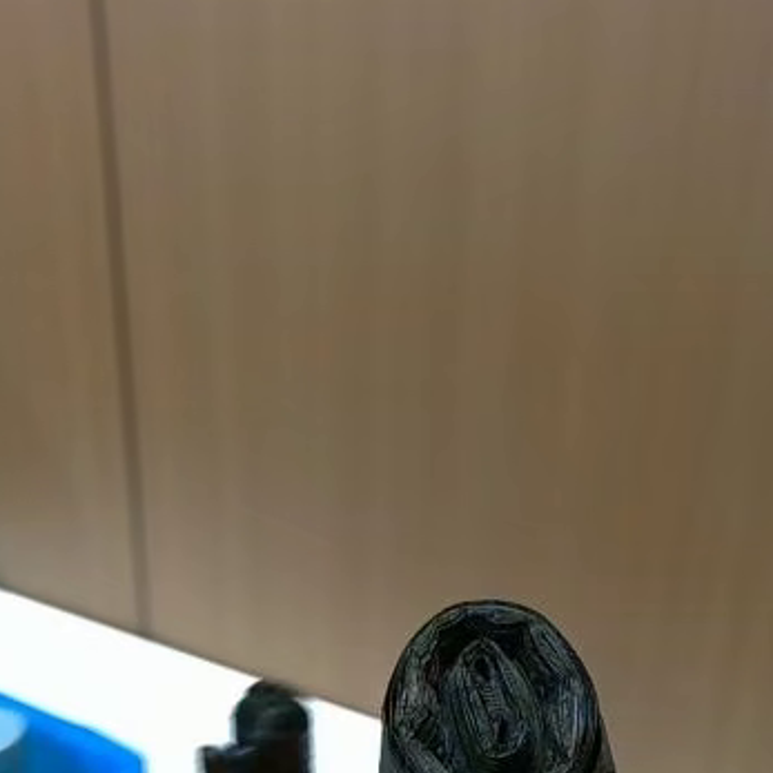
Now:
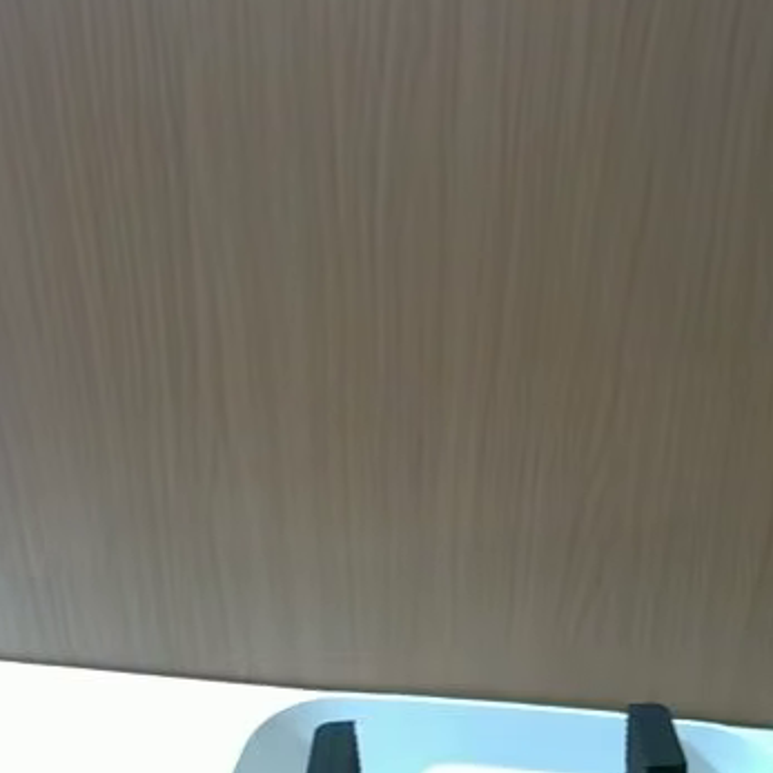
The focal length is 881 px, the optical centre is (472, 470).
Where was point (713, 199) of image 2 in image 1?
out of view
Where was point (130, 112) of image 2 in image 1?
[689, 366]
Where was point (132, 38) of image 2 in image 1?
[705, 317]
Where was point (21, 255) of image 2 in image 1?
[575, 454]
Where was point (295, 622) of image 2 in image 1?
out of view
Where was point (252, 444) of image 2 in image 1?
[724, 623]
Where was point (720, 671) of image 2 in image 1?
out of view
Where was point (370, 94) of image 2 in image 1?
out of view
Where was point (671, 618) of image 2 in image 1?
out of view
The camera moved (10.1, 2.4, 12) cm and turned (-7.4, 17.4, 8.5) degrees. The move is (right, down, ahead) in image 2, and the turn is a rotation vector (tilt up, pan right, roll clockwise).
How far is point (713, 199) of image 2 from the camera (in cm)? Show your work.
Same point in image 1: out of view, so can't triangulate
Depth by eye ≈ 36.0 cm
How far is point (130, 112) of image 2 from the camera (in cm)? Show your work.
Same point in image 1: (689, 366)
Lens distortion: small
With the camera's turn undone = (689, 366) rotated by (7.4, -17.4, -8.5) degrees = (394, 240)
Parallax in x = 394 − 130 = 264 px
Pixels from centre = 394 − 472 = -78 px
Depth = (focal length × move right − pixels from centre × move ahead) / parallax = (881 × 10.1 − (-78) × 12) / 264 = (8898.1 − (-936)) / 264 = 9834.1 / 264 = 37.3 cm
